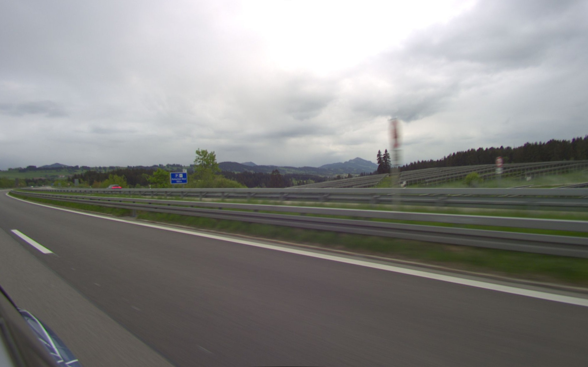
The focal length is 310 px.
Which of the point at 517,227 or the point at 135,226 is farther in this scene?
the point at 135,226

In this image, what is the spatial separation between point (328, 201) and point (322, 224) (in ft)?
10.9

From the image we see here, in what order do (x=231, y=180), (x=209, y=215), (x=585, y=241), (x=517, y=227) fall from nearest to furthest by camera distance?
(x=585, y=241)
(x=517, y=227)
(x=209, y=215)
(x=231, y=180)

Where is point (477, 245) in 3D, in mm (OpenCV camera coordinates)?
(3430, 1112, 5564)

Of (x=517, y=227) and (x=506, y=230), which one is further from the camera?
(x=517, y=227)

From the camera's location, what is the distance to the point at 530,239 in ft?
16.5

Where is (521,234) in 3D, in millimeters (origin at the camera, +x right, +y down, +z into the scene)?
(3836, 829, 5057)

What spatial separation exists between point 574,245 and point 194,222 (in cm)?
1018

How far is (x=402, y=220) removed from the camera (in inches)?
276

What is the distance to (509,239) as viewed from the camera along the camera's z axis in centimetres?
522

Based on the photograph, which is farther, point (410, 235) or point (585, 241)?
point (410, 235)

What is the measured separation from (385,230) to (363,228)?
525mm

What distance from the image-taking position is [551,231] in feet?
17.7

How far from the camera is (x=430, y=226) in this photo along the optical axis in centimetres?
600

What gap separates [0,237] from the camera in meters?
9.65

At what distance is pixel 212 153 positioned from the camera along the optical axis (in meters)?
68.1

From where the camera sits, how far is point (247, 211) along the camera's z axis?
11489 mm

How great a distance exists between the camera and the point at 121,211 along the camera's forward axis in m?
16.6

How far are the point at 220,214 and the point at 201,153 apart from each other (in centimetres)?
6000

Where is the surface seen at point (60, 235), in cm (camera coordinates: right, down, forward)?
(-747, 167, 998)

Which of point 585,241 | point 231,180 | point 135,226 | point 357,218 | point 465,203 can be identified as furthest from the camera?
point 231,180

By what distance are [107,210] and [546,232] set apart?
19315 millimetres

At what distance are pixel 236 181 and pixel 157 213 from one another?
43019 millimetres
